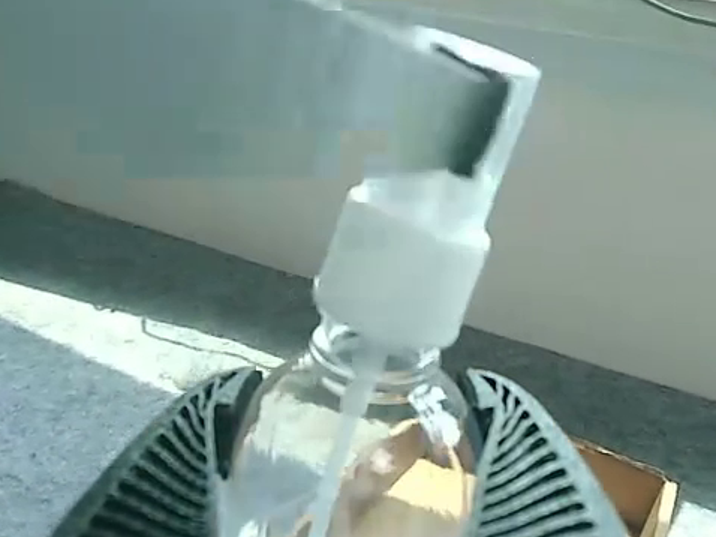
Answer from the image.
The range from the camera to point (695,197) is 43.4 centimeters.
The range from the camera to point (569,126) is 45.2 centimeters.
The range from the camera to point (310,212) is 57.7 centimeters.
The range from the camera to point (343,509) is 10.4 centimeters.
